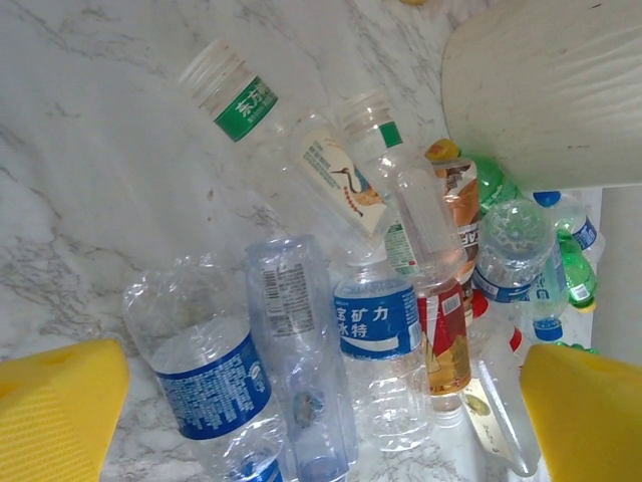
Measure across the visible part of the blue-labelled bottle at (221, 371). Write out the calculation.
Actual span ≈ 5.0 cm
Edges: (168, 399), (257, 354)
Span in the image = sqrt((257 - 168)^2 + (399 - 354)^2) = 100 px
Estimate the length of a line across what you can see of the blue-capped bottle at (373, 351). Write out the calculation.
Actual span ≈ 5.8 cm
Edges: (345, 357), (422, 342)
Span in the image = sqrt((422 - 345)^2 + (357 - 342)^2) = 78 px
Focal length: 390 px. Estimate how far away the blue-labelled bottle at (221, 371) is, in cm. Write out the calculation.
Depth = focal length * actual span / span in the image = 390 * 5.0 / 100 = 19.5 cm
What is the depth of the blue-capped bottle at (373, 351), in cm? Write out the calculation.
Depth = focal length * actual span / span in the image = 390 * 5.8 / 78 = 29.0 cm
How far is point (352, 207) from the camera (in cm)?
25.7
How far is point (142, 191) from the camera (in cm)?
23.3
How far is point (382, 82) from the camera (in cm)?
37.3
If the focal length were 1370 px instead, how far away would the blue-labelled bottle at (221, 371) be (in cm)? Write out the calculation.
Depth = focal length * actual span / span in the image = 1370 * 5.0 / 100 = 68.5 cm
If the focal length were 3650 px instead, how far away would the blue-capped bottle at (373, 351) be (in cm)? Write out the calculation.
Depth = focal length * actual span / span in the image = 3650 * 5.8 / 78 = 271.4 cm
